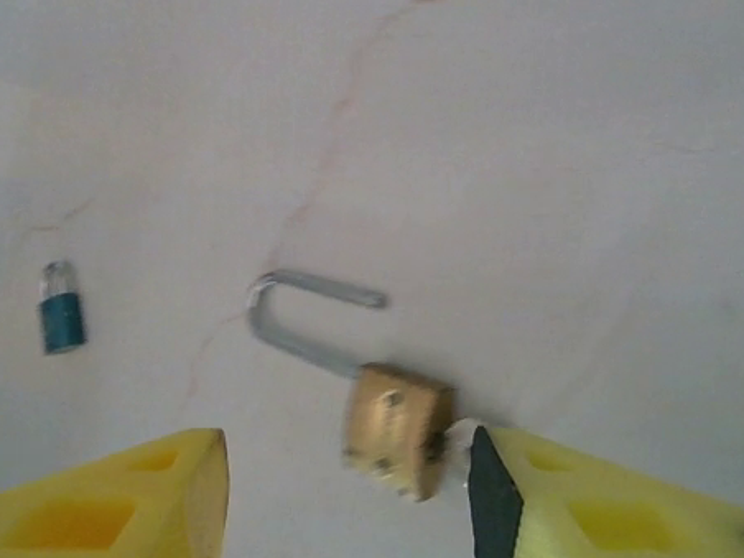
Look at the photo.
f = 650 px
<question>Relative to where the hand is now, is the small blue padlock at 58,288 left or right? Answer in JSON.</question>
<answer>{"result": "left"}</answer>
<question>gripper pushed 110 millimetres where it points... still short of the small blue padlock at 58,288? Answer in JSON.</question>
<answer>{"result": true}</answer>
